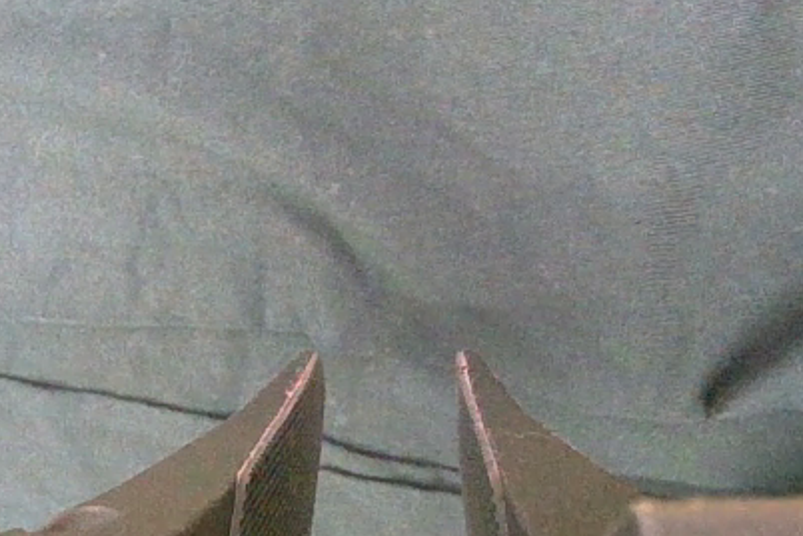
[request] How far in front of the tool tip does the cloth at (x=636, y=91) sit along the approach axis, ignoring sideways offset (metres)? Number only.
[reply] 0.051
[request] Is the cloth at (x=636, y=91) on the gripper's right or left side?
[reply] right
